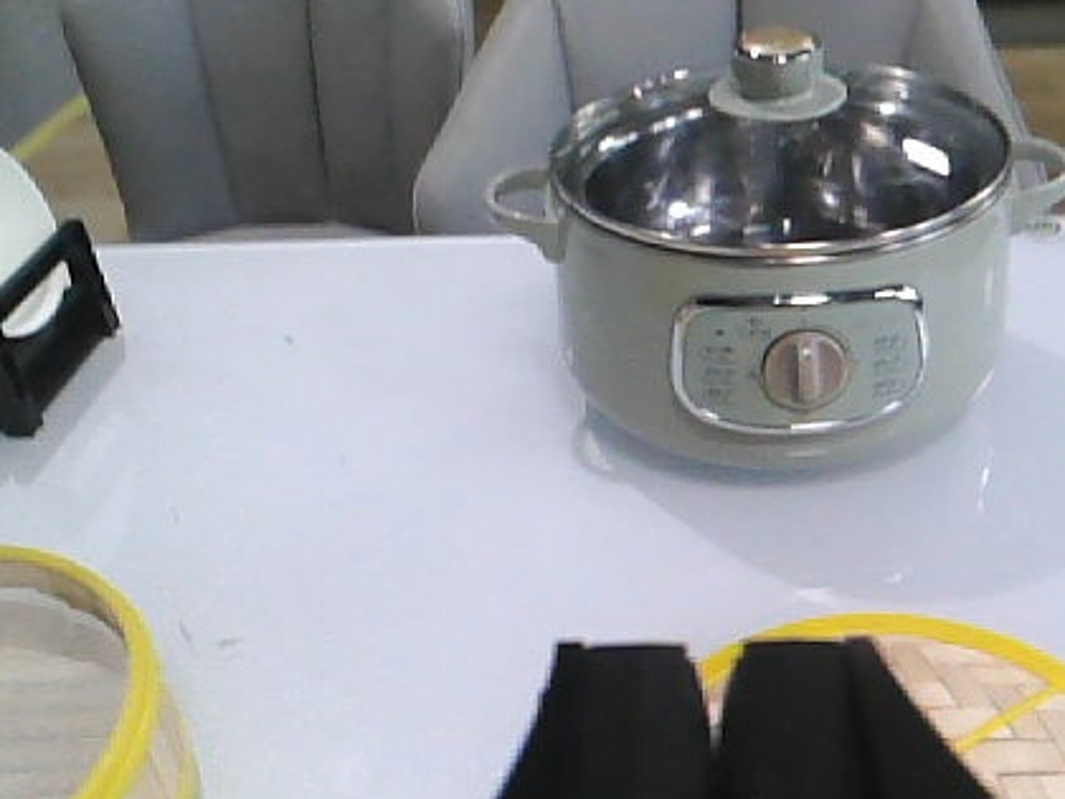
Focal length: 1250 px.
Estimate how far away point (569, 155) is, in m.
0.65
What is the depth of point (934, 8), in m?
0.93
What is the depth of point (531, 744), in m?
0.10
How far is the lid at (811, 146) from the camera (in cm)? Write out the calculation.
Real size ≈ 23.2 cm
Edge pixels: (563, 130), (1009, 159)
Apparent size = √((1009 - 563)² + (159 - 130)²) = 447 px
Depth = focal length × real size / apparent size = 1250 × 23.2 / 447 = 64.9 cm
